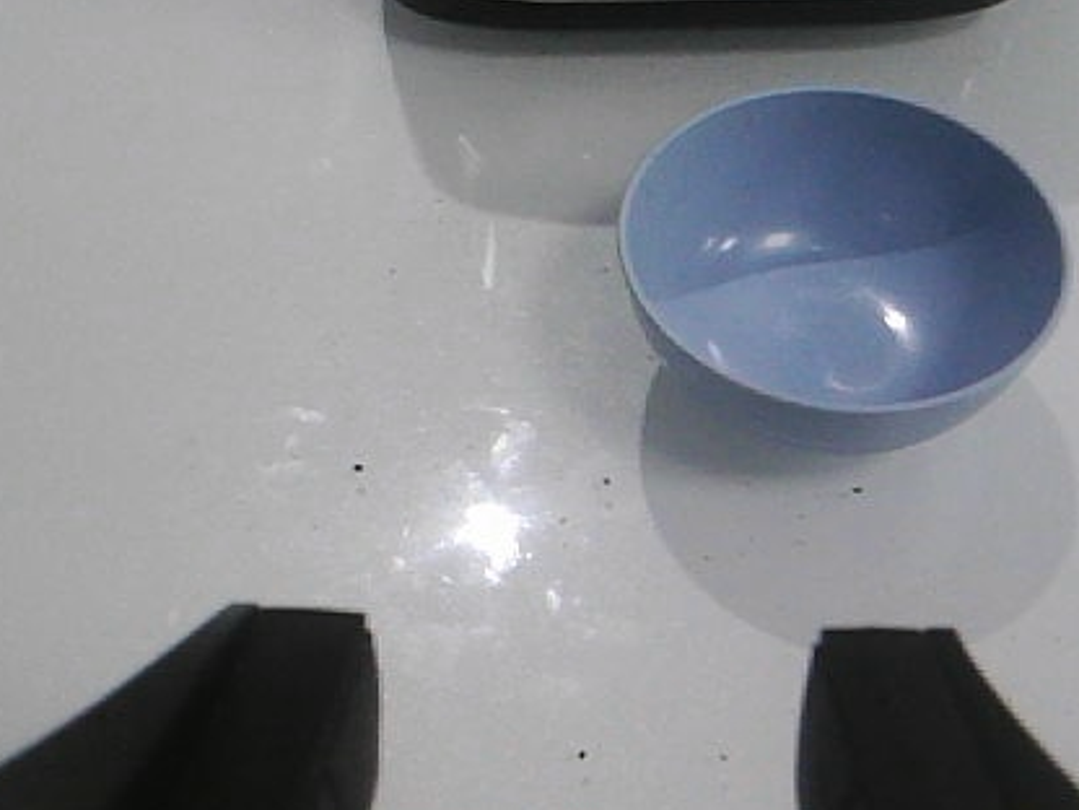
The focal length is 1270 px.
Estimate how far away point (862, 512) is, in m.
0.392
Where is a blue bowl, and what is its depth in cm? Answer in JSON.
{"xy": [844, 263], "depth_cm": 44.5}
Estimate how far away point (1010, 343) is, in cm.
38.1
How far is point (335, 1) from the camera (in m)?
0.545
